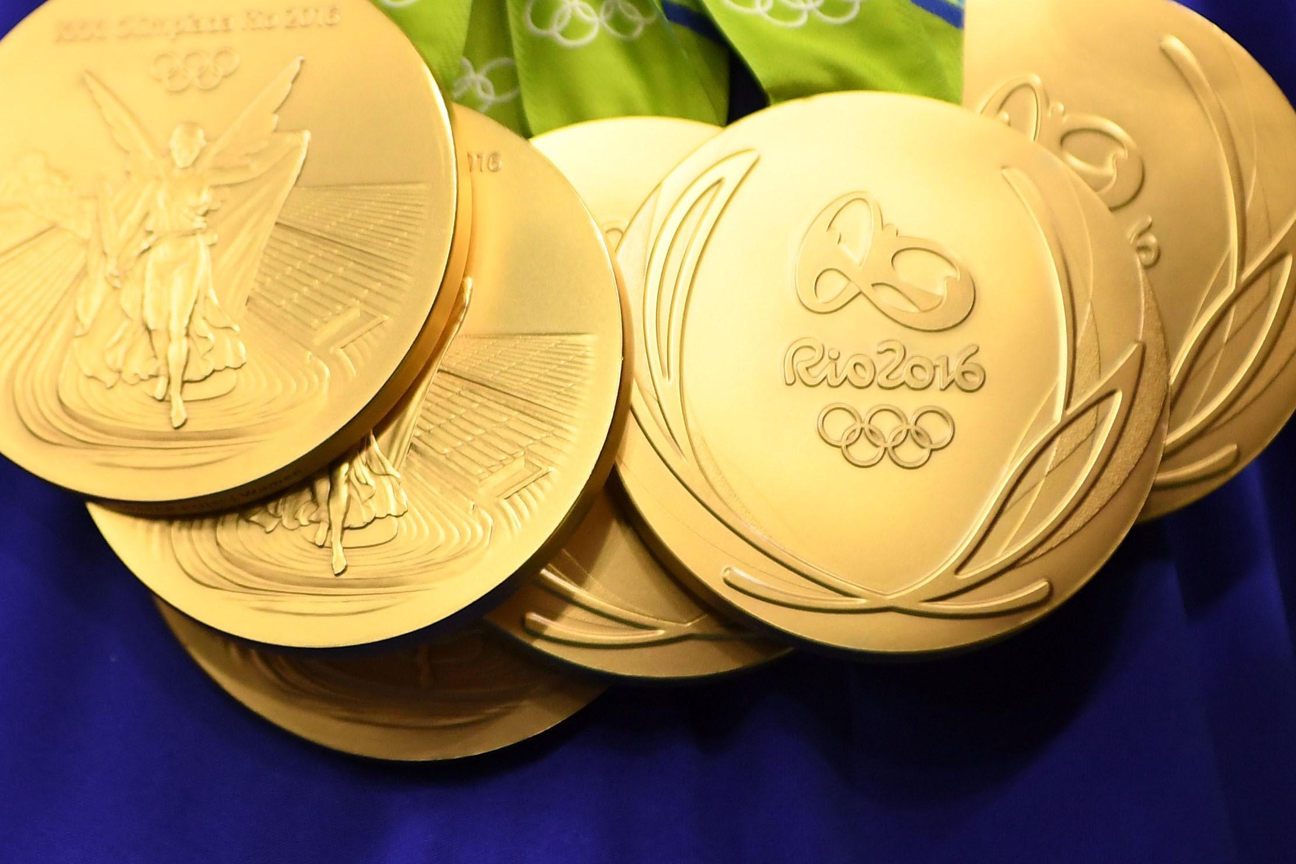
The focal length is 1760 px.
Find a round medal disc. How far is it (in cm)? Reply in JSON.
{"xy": [610, 550], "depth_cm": 27.0}
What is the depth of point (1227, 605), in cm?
29.8
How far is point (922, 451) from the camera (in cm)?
26.5
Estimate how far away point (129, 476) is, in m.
0.257
